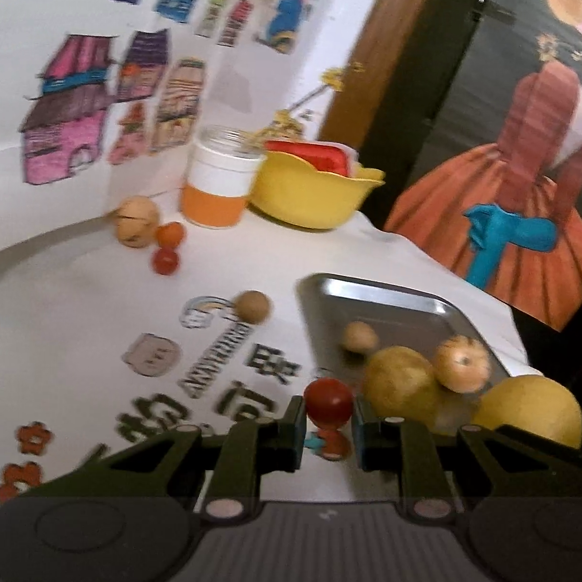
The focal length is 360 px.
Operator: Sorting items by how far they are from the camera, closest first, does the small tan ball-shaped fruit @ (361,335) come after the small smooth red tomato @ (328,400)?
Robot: Yes.
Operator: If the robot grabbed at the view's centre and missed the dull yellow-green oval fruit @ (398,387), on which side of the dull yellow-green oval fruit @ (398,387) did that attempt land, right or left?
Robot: Left.
